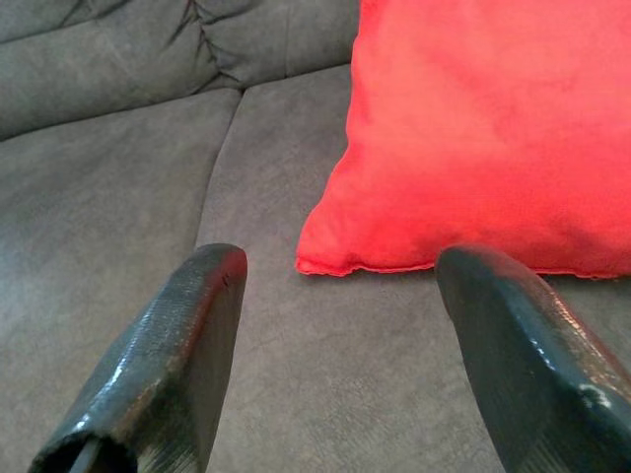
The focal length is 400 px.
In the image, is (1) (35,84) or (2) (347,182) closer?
(2) (347,182)

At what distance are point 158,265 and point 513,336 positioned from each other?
379 mm

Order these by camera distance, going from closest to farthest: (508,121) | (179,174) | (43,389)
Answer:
1. (508,121)
2. (43,389)
3. (179,174)

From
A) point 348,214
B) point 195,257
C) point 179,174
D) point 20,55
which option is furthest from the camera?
point 20,55

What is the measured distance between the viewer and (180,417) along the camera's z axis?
0.197 ft

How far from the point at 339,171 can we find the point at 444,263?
0.217 meters

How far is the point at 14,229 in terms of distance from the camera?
0.464 metres

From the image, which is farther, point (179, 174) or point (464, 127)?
point (179, 174)

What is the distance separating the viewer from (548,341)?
60 millimetres

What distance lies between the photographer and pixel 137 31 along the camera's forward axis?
0.557m

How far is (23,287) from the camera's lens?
40.7 centimetres

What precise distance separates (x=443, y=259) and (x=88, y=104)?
672 millimetres

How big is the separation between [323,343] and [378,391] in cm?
5.3

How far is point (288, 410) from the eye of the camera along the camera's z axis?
11.70 inches

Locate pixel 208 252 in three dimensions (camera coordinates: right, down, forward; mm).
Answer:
(-24, 4, 91)

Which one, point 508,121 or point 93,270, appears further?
point 93,270

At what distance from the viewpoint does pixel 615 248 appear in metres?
0.243

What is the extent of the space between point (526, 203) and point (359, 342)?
0.149 m

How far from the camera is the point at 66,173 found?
511 mm

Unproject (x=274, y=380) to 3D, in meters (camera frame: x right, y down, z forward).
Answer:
(-0.032, 0.113, 0.307)

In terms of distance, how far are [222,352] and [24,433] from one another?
1.272 feet

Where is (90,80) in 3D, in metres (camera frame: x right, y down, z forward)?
(-0.335, -0.227, 0.593)

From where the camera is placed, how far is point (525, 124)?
237 millimetres
